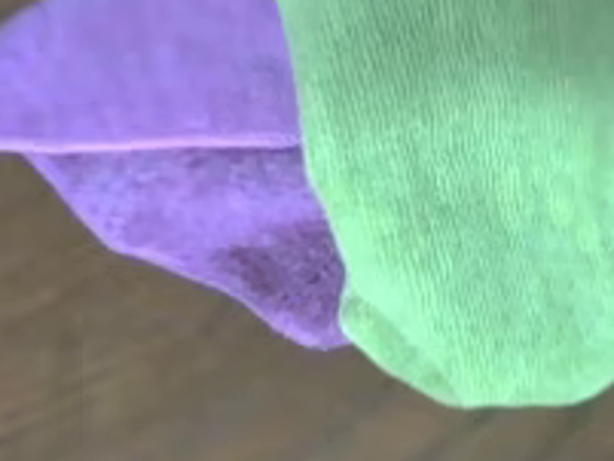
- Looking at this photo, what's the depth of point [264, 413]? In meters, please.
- 0.324 meters.
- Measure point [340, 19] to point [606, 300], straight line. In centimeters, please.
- 10.8 centimeters.
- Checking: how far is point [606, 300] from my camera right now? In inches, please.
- 10.7 inches.
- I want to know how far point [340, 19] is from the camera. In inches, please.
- 9.6 inches.
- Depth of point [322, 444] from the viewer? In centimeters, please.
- 31.7 centimeters.
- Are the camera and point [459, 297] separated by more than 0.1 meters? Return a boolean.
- True
